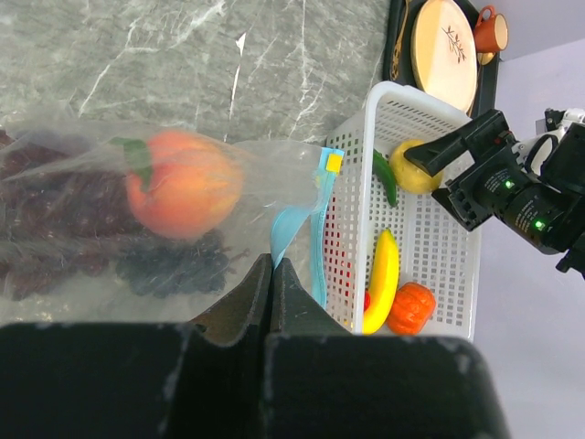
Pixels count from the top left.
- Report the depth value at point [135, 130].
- Point [135, 130] sits about 32.1 centimetres away.
